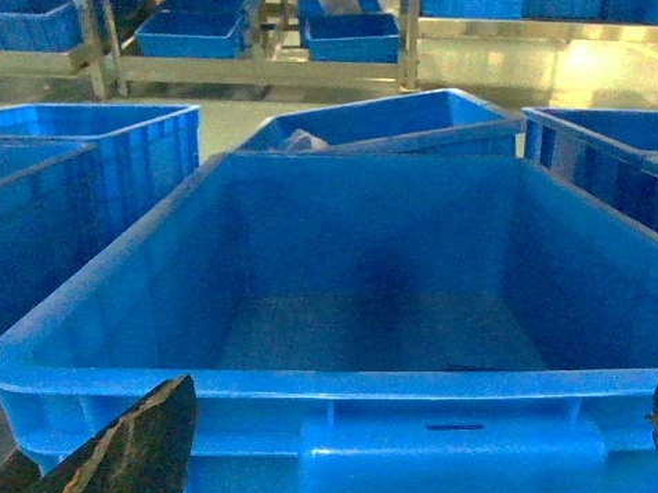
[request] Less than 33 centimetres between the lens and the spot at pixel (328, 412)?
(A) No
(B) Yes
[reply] B
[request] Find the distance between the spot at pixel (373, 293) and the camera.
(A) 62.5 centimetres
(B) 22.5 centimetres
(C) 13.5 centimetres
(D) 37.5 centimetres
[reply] A
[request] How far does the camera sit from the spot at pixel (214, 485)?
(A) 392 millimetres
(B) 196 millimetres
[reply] B
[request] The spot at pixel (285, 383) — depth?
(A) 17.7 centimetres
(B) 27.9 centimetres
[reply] A
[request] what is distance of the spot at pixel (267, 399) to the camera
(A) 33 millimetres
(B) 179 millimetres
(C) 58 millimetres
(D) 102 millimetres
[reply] B
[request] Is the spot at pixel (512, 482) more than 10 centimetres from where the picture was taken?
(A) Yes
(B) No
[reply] A
